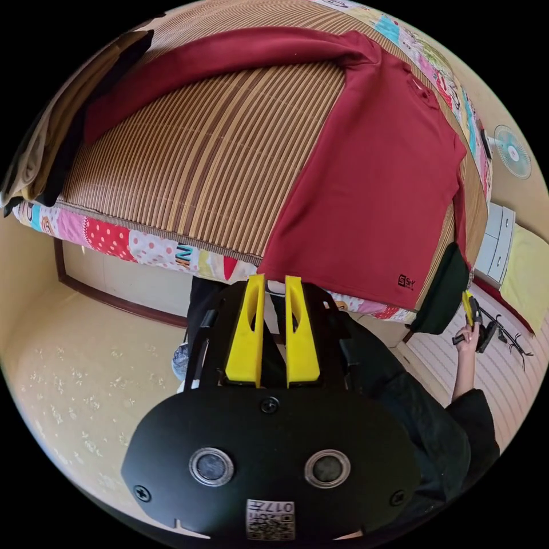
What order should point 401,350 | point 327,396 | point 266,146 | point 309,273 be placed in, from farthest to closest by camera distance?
point 401,350
point 309,273
point 266,146
point 327,396

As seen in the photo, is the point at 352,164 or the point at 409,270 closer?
the point at 352,164

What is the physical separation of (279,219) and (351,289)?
0.24m

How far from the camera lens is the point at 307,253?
30.0 cm

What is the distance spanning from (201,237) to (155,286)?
3.764 ft

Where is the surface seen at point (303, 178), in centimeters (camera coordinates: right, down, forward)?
(4.4, -17.3, 24.2)

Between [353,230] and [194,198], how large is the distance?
0.31 metres

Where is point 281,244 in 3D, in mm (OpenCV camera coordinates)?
(5, -62, 272)

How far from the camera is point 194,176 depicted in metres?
0.20

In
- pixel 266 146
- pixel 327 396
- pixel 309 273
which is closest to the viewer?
pixel 327 396

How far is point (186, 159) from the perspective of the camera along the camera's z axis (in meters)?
0.19

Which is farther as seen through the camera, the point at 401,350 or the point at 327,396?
the point at 401,350

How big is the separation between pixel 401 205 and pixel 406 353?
3281 millimetres

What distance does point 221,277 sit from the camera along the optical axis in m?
0.29

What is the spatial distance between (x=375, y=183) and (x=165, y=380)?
52.35 inches

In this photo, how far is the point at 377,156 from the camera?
0.24 m

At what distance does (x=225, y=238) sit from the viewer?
0.26 meters

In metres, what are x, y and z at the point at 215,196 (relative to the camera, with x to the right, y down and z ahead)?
(-0.099, -0.134, 0.226)

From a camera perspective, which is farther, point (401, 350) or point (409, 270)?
point (401, 350)

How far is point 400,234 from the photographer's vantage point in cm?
34.0

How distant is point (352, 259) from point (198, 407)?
362mm

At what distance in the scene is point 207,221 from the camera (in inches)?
9.47

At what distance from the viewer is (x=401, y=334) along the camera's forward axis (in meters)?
2.20
